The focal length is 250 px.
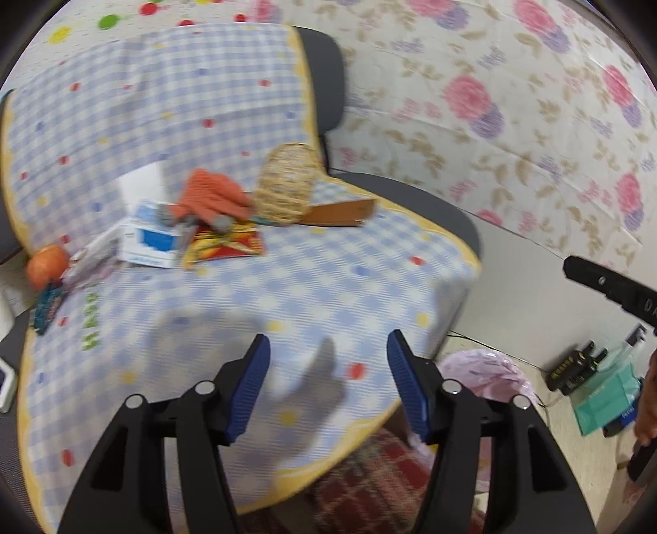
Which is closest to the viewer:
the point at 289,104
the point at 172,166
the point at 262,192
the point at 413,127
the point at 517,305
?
the point at 262,192

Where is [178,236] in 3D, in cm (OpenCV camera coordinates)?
(-15.2, -4.2, 22.3)

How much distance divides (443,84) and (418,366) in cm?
59.8

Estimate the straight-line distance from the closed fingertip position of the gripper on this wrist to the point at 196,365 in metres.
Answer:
0.093

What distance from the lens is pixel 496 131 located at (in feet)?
1.299

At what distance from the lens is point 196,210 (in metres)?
0.264

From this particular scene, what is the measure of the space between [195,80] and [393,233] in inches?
15.33

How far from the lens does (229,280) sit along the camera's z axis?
21.6 centimetres

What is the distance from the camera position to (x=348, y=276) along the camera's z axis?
0.796ft

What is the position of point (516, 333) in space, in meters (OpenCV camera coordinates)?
(0.609, 0.180, 0.632)

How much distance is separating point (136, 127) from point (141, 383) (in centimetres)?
34.7

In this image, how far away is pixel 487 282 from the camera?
0.613m

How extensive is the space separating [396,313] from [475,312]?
2.036ft

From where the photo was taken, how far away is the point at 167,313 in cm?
18.0

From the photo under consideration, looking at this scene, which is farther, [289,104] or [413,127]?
[413,127]

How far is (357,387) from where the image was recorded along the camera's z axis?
186 mm

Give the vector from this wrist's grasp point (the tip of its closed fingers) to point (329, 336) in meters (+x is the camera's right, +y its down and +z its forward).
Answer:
(0.002, 0.010, 0.058)

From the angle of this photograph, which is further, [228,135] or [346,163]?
[346,163]

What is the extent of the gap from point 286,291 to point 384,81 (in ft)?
1.835

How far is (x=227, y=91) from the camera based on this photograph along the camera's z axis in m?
0.309

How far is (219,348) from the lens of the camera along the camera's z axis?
0.160 metres

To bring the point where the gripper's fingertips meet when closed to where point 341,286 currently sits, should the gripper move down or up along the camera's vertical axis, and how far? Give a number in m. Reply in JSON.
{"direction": "up", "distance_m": 0.027}

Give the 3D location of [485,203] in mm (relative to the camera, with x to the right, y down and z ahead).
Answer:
(380, -179, 506)

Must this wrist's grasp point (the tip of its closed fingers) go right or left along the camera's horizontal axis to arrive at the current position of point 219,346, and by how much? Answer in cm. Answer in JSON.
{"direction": "left", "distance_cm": 7.6}

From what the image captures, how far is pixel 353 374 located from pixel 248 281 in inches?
4.70

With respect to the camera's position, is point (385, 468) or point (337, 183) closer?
point (385, 468)

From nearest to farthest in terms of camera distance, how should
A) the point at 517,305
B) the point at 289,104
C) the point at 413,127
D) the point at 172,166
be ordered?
the point at 172,166, the point at 289,104, the point at 413,127, the point at 517,305
